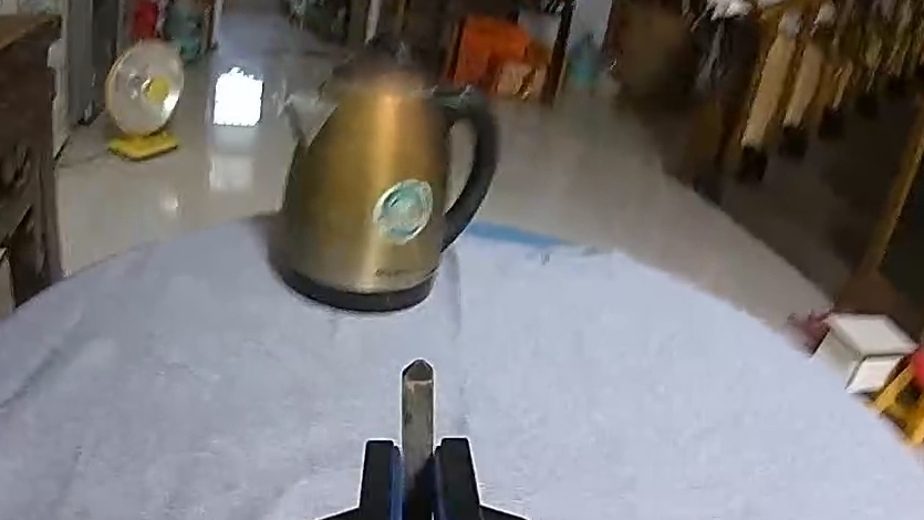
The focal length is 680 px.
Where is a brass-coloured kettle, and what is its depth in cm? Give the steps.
Location: (365, 227)
Edges: (375, 310), (398, 63)
Apparent span = √((398 - 375)² + (310 - 63)²) = 248 px
Real span ≈ 21.7 cm
Distance = focal length · real span / apparent span = 680 · 21.7 / 248 = 59.5 cm
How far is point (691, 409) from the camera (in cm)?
55.1
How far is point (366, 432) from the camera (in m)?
0.474
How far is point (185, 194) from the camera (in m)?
2.232
